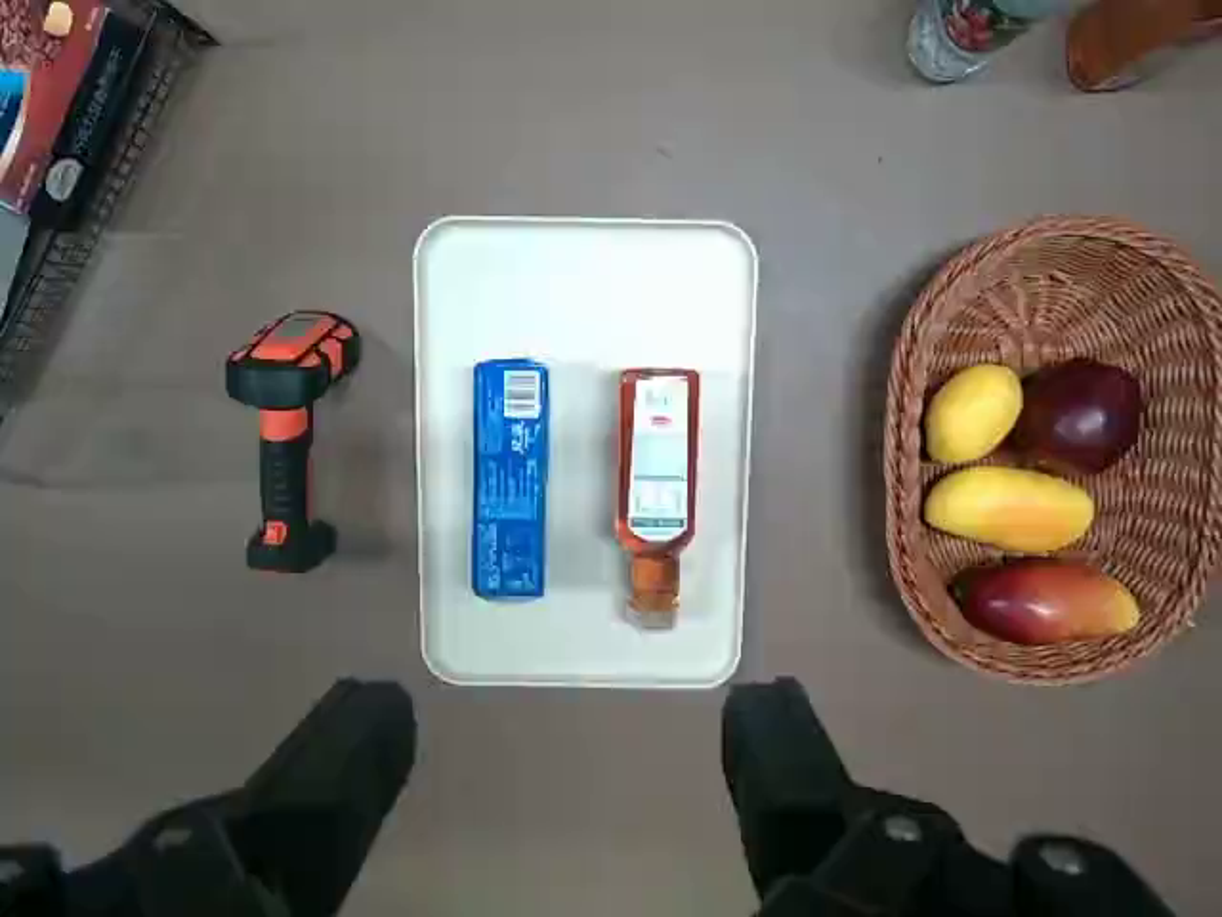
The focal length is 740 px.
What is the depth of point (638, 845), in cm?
64.4
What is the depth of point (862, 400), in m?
0.59
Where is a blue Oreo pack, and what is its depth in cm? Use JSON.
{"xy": [510, 386], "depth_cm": 53.1}
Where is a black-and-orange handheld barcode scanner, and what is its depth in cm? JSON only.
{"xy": [298, 354], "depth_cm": 51.0}
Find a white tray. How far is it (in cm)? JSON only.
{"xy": [592, 297], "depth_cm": 57.6}
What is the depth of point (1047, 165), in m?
0.56
